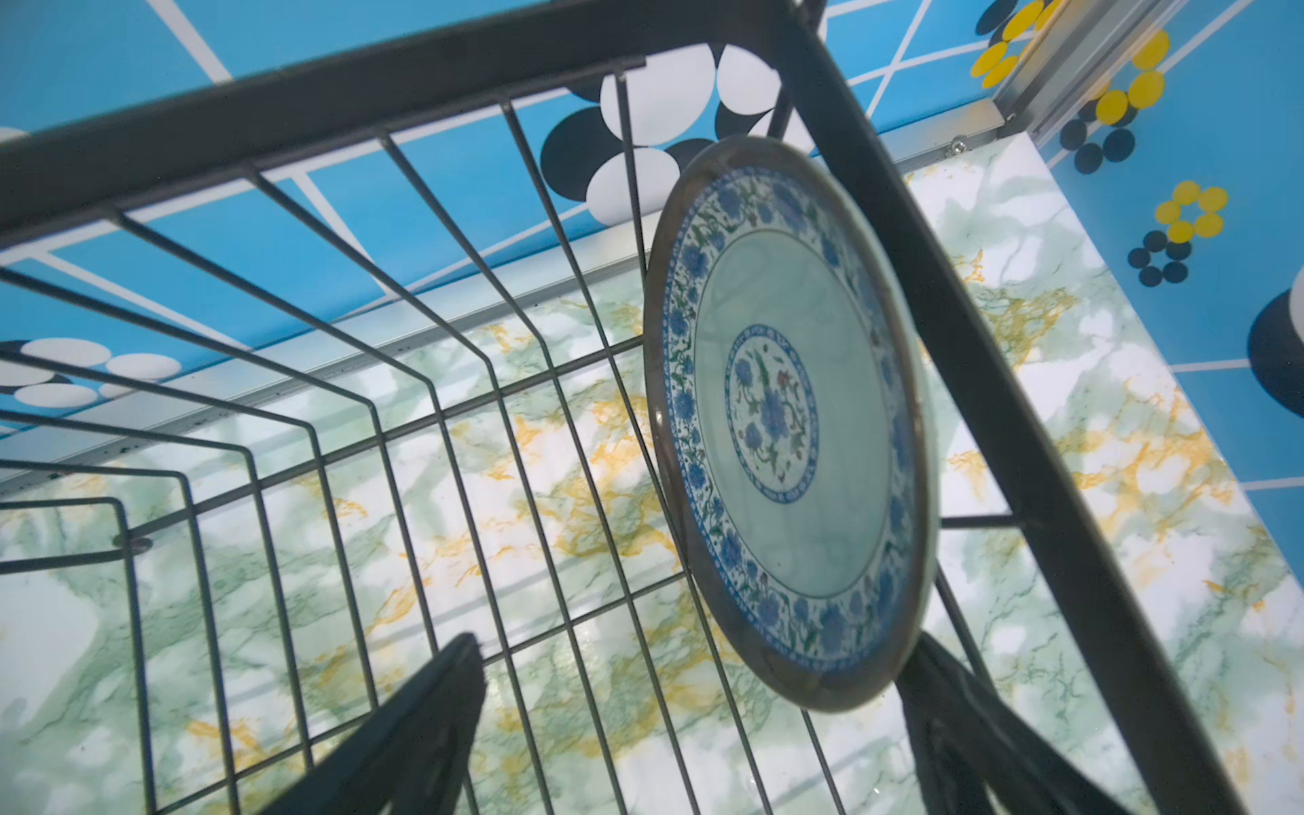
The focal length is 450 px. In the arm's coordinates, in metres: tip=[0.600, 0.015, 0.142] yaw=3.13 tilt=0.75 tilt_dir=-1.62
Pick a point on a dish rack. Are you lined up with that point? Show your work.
Dish rack: at (151, 154)
Going straight down, the gripper lands at: (670, 594)
Gap right in the image: about -0.090 m
Gap up in the image: about 0.078 m
Image right, in the arm's axes = (cos(yaw), sin(yaw)) = (cos(3.13), sin(3.13)) = (-1.000, 0.012)
Image up, in the arm's axes = (-sin(yaw), cos(yaw)) = (-0.012, -1.000)
Move = gap right * image right + gap up * image up = -0.090 * (-1.000, 0.012) + 0.078 * (-0.012, -1.000) = (0.089, -0.079) m
Target = tip + move = (0.600, 0.015) + (0.089, -0.079) = (0.689, -0.064) m
Length of the move = sqrt(0.089^2 + (-0.079)^2) = 0.119 m
Lined up (within 0.02 m)? 0.119 >= 0.02, so no
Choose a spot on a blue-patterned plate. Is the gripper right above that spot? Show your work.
Blue-patterned plate: at (781, 358)
Going straight down, the gripper lands at: (670, 594)
Gap right in the image: about 0.028 m
Gap up in the image: about 0.068 m
Image right, in the arm's axes = (cos(yaw), sin(yaw)) = (cos(3.13), sin(3.13)) = (-1.000, 0.012)
Image up, in the arm's axes = (-sin(yaw), cos(yaw)) = (-0.012, -1.000)
Move = gap right * image right + gap up * image up = 0.028 * (-1.000, 0.012) + 0.068 * (-0.012, -1.000) = (-0.029, -0.068) m
Target = tip + move = (0.600, 0.015) + (-0.029, -0.068) = (0.571, -0.053) m
Length of the move = sqrt((-0.029)^2 + (-0.068)^2) = 0.074 m
Lined up (within 0.02 m)? 0.074 >= 0.02, so no
